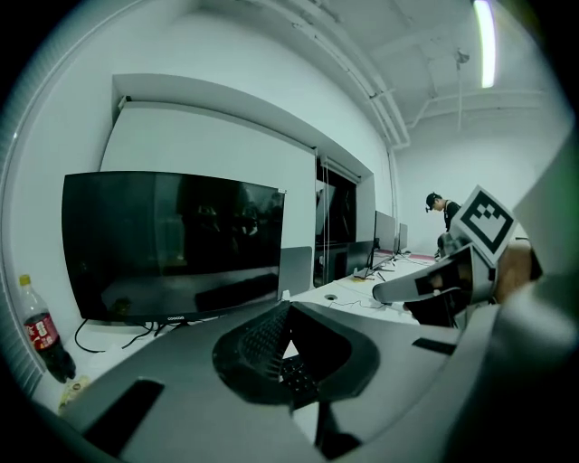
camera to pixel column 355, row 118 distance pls Maybe 126.8 centimeters.
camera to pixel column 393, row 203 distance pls Maybe 209.4 centimeters.
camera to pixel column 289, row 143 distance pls Maybe 85.9 centimeters.
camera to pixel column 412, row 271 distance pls Maybe 94.8 centimeters.
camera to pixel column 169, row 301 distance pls Maybe 25.6 centimeters.
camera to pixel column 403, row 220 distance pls Maybe 209.7 centimeters.
